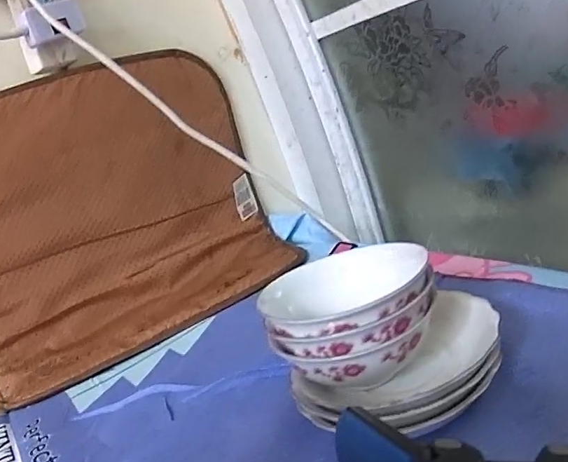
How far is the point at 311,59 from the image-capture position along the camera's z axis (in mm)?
650

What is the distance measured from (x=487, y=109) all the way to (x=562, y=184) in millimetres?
106

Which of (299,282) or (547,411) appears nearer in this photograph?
(547,411)

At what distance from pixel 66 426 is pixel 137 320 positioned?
0.189 m

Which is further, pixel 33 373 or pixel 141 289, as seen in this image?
pixel 141 289

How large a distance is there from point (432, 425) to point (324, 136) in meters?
0.516

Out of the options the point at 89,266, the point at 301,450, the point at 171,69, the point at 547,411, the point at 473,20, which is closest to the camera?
the point at 547,411

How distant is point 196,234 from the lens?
0.617 m

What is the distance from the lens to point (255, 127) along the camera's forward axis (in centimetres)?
69.1

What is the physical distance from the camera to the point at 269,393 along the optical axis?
315 mm

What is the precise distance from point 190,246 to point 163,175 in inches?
3.51

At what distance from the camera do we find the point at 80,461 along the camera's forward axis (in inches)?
11.62

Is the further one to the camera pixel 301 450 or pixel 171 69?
pixel 171 69

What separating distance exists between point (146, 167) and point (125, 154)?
0.099ft

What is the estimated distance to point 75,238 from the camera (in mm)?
528

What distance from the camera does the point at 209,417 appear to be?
0.308 metres

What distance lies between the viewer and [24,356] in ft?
1.601

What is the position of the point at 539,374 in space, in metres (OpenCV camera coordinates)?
(0.141, 0.070, 0.249)

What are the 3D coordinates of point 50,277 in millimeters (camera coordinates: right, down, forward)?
(-246, 48, 514)

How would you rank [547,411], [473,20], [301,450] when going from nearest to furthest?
[547,411] → [301,450] → [473,20]

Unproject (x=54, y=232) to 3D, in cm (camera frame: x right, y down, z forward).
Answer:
(-24.1, -0.1, 51.4)

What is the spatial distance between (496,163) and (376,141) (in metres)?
0.171

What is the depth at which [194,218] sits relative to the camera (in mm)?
615
